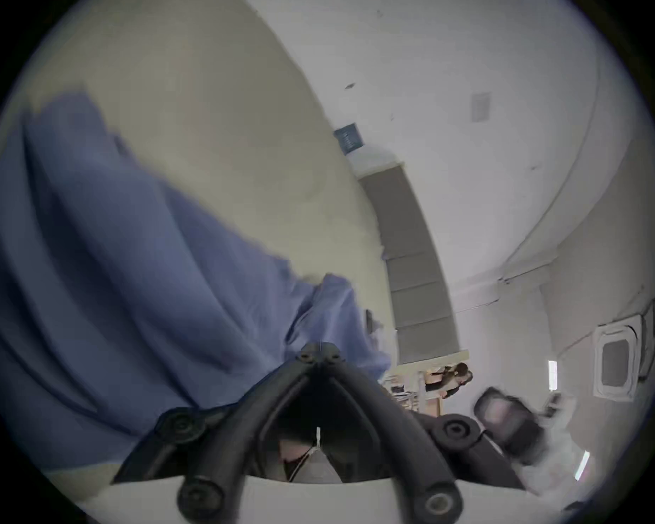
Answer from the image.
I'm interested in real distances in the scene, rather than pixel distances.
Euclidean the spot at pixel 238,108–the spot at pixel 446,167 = 62.1 inches.
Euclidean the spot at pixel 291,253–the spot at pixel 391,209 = 37.0 inches.
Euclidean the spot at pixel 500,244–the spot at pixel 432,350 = 118.5 inches.
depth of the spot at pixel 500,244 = 96.8 inches.
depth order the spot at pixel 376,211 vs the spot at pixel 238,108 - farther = The spot at pixel 376,211.
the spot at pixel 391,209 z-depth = 41.1 inches.
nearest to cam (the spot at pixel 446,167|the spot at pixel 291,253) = The spot at pixel 291,253.
